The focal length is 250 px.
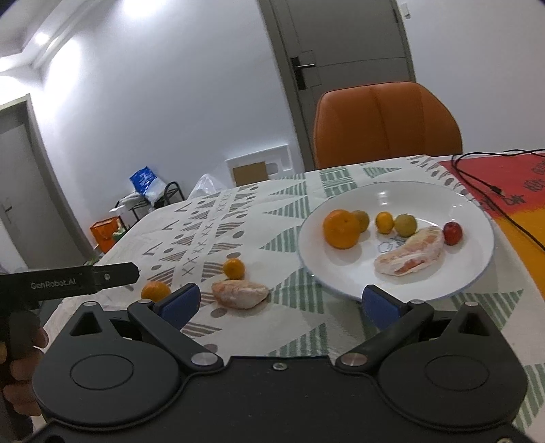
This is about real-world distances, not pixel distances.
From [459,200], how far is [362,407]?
0.282 metres

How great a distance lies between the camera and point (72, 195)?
6.588ft

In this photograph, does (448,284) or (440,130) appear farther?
(440,130)

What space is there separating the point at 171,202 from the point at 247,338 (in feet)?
6.210

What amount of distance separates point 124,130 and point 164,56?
2.283 ft

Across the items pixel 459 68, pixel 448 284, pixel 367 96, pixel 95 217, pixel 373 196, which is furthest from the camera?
pixel 95 217

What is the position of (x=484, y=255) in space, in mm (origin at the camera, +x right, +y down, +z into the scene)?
(176, 26, 165)

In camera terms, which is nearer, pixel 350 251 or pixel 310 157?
pixel 350 251

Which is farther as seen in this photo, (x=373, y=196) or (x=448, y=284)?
(x=373, y=196)

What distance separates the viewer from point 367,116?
68.3 centimetres

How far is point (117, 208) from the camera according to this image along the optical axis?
5.905 feet

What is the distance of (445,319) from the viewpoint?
0.235 ft

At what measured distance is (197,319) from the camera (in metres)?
0.247

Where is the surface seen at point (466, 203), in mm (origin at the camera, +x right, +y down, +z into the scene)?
(208, -24, 228)

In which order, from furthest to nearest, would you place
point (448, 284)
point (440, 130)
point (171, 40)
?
point (171, 40)
point (440, 130)
point (448, 284)

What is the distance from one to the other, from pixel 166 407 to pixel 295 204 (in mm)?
375

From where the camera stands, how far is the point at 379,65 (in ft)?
4.255

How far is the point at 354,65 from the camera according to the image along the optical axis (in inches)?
52.16

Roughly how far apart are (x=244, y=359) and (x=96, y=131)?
2471 millimetres

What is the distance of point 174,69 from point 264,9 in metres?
0.749

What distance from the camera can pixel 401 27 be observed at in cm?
111.2

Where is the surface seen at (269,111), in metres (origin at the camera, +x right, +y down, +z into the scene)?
(-0.071, -0.747, 1.559)

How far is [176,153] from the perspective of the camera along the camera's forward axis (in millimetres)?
1776
